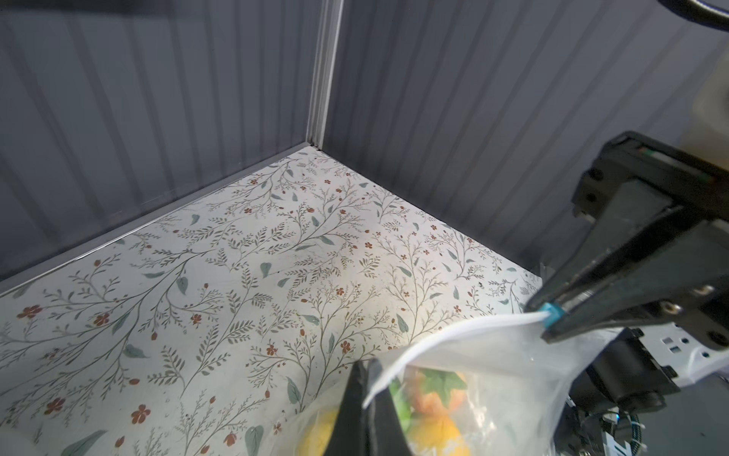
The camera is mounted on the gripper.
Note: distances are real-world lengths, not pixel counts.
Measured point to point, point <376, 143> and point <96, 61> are 55 centimeters apart.
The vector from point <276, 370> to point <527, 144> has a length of 62 centimeters.
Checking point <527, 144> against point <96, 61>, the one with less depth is point <96, 61>.
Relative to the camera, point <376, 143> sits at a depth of 73 centimeters.
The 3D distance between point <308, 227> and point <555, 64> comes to 55 centimeters.
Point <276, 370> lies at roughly 34 centimeters from the camera.
